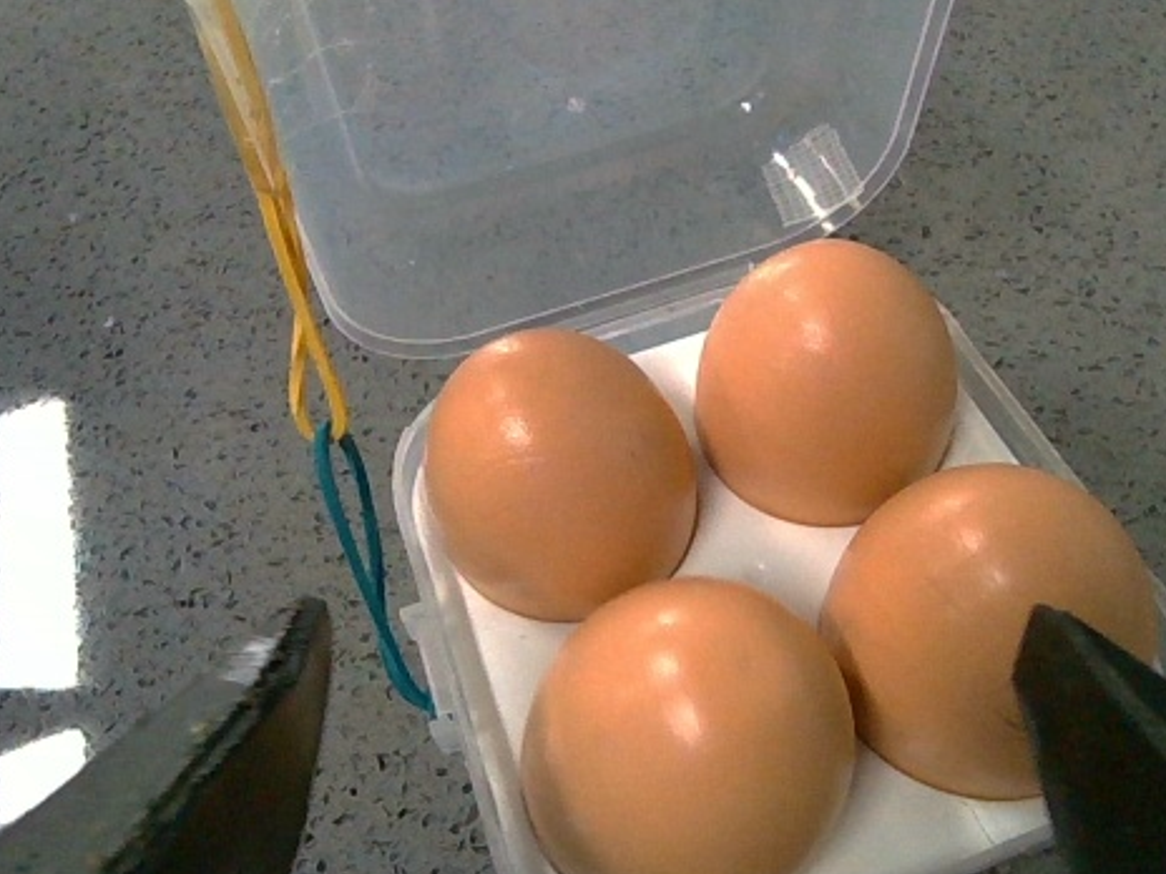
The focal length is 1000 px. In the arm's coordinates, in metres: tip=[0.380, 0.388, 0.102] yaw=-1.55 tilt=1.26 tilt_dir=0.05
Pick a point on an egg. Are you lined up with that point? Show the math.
Egg: at (687, 739)
Where the gripper would land if it went straight down: (661, 712)
Offset right in the picture ≈ 0.003 m
Offset up in the picture ≈ -0.003 m
Picture right, in the arm's axes = (cos(yaw), sin(yaw)) = (cos(-1.55), sin(-1.55)) = (0.021, -1.000)
Picture up, in the arm's axes = (-sin(yaw), cos(yaw)) = (1.000, 0.021)
Move = offset right · picture right + offset up · picture up = 0.003 · (0.021, -1.000) + (-0.003) · (1.000, 0.021) = (-0.003, -0.003) m
New position = tip + move = (0.380, 0.388) + (-0.003, -0.003) = (0.377, 0.385) m
Distance to move = √((-0.003)² + (-0.003)²) = 0.004 m
Lined up (within 0.02 m)? 0.004 < 0.02, so yes
